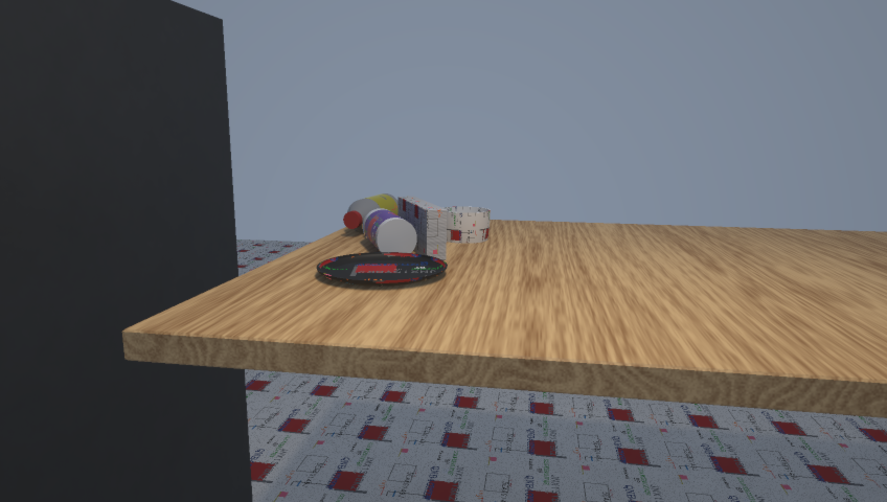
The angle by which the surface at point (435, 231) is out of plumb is 0°.
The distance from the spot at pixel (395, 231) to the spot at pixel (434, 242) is 2.2 inches.
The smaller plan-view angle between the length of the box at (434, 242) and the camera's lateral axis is 73°.
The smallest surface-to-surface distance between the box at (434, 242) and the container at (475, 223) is 1.4 inches.
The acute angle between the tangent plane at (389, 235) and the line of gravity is 0°.
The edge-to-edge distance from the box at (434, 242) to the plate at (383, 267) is 0.5 inches.
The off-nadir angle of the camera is 79°.
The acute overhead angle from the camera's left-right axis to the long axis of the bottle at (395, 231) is 73°.
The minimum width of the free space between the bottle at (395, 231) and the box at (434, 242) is 0.3 inches.
